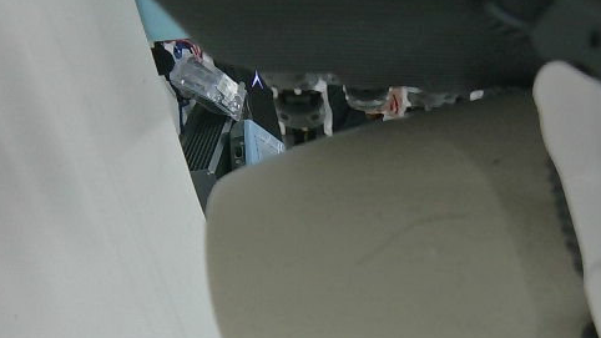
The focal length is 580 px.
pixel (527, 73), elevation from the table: 219 mm
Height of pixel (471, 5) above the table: 209 mm
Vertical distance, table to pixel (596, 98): 223 mm
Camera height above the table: 199 mm
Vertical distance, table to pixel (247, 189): 163 mm
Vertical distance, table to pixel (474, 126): 212 mm
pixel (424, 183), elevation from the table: 201 mm
